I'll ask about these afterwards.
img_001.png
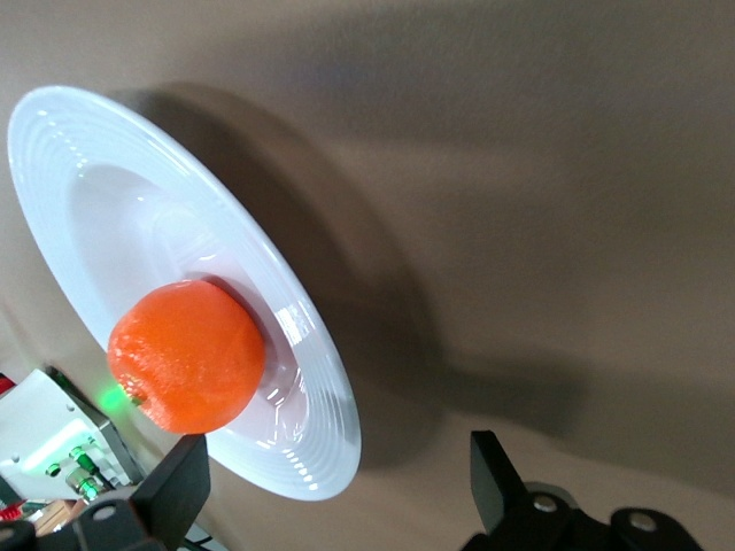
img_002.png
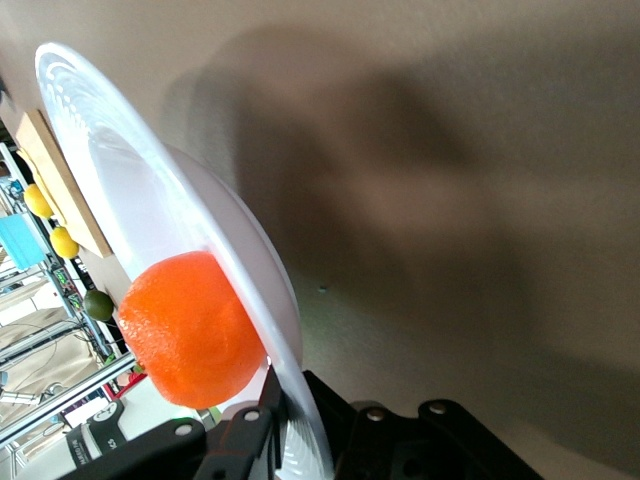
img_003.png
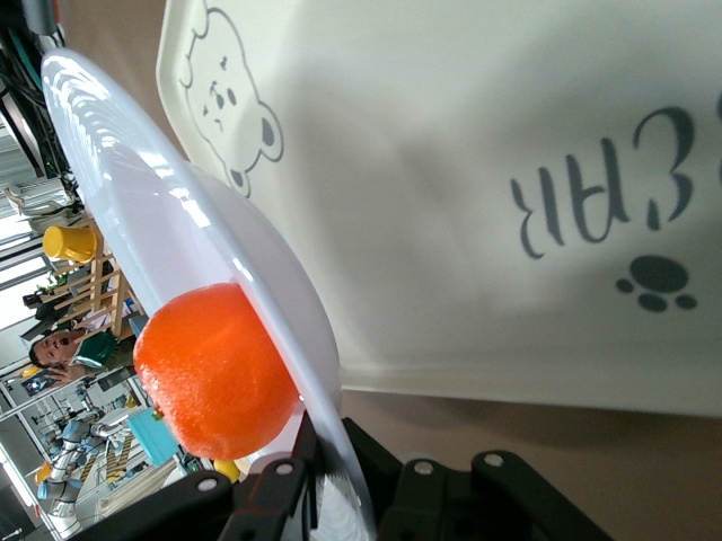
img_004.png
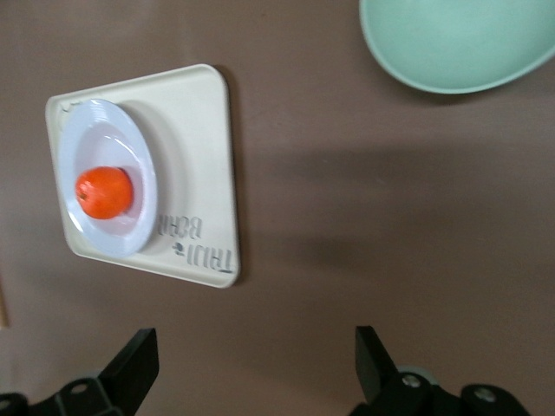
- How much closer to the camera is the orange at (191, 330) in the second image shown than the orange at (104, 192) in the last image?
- 296 mm.
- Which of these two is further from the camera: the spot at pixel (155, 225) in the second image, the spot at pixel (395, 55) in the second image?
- The spot at pixel (155, 225) in the second image.
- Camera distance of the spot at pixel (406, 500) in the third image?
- 99 mm.
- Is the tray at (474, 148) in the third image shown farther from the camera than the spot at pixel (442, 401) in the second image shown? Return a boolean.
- True
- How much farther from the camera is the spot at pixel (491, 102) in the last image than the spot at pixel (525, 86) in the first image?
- 149 mm.
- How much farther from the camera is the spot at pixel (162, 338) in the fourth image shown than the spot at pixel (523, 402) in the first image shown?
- 365 mm.
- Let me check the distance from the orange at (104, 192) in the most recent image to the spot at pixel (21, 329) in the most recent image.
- 623 mm.
